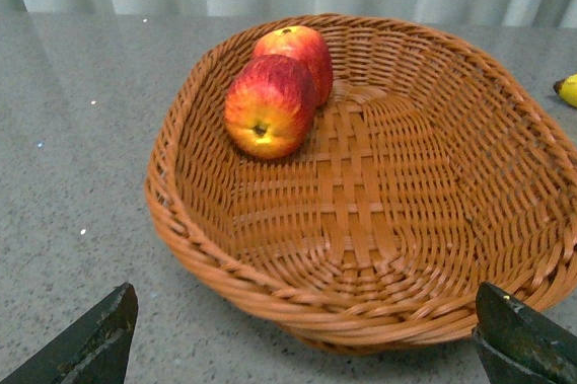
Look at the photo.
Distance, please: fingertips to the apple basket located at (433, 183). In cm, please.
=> ~21.5 cm
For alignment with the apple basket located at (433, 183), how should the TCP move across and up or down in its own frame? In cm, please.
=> right by 11.0 cm, down by 5.9 cm
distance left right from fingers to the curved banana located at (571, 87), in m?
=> right by 0.278 m
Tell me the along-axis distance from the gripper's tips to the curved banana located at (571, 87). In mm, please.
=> ~300 mm
